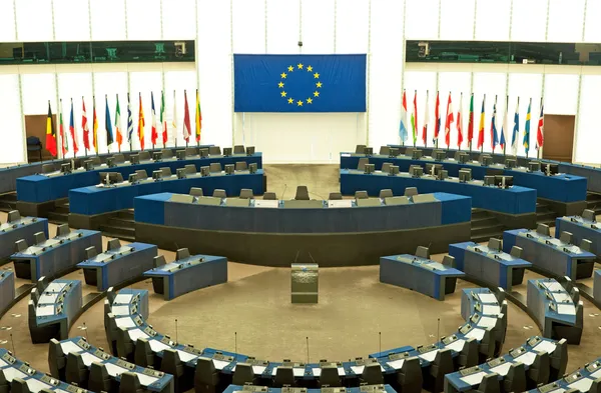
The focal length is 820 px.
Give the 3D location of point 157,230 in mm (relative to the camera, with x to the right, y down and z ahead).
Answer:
(-3901, 931, 22422)

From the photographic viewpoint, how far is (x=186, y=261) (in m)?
19.9

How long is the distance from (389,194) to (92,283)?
8.57 m

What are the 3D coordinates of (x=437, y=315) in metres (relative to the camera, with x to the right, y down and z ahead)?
(3.04, 2.65, 18.23)

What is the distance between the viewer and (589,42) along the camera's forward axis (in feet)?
101

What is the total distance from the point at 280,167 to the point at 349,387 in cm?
1863

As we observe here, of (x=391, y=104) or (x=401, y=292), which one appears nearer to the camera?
(x=401, y=292)

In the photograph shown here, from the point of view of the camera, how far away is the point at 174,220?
72.9 feet

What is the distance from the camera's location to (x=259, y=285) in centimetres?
2031

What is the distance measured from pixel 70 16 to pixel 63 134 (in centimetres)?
665

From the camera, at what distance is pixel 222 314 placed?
18328 millimetres

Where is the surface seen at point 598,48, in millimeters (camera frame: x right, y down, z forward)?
(11162, -5553, 30734)

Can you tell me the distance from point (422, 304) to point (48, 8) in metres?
20.0

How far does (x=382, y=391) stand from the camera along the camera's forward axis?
40.9ft

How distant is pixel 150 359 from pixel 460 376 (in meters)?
5.42

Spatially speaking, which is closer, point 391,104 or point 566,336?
point 566,336

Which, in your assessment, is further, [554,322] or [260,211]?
[260,211]

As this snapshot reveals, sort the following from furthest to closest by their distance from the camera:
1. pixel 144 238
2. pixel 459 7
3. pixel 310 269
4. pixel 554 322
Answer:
pixel 459 7, pixel 144 238, pixel 310 269, pixel 554 322

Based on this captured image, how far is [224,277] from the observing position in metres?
20.5

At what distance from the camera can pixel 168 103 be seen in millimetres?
33406

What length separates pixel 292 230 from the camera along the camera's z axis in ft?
70.9

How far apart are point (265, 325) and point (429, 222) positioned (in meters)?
6.50

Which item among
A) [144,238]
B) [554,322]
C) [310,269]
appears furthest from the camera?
[144,238]
